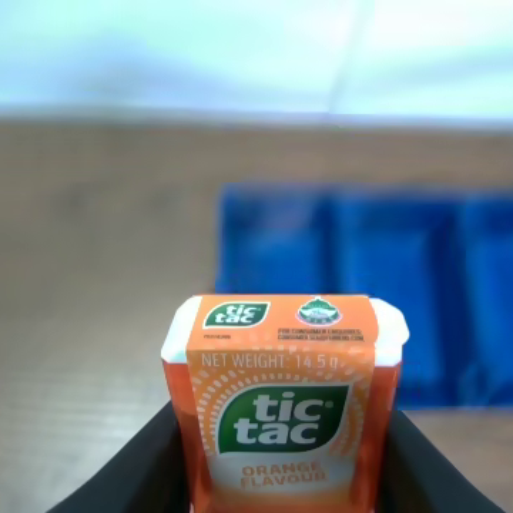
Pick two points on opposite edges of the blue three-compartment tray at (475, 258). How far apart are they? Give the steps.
Physical span ≈ 17.6 cm
Edge pixels: (414, 407), (424, 193)
Apparent span = √((424 - 414)² + (407 - 193)²) = 214 px
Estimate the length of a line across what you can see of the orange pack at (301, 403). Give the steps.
Physical span ≈ 3.4 cm
Edge pixels: (173, 403), (391, 403)
Apparent span = 391 - 173 = 218 px
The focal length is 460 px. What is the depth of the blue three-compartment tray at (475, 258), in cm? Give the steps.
Depth = focal length × physical span / apparent span = 460 × 17.6 / 214 = 37.8 cm
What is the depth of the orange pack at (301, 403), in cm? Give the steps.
Depth = focal length × physical span / apparent span = 460 × 3.4 / 218 = 7.2 cm
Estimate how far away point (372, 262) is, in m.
0.433
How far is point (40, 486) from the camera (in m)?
0.355
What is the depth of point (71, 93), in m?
0.432
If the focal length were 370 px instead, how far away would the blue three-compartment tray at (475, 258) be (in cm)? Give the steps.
Depth = focal length × physical span / apparent span = 370 × 17.6 / 214 = 30.4 cm
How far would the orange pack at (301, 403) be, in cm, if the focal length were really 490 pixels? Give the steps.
Depth = focal length × physical span / apparent span = 490 × 3.4 / 218 = 7.6 cm
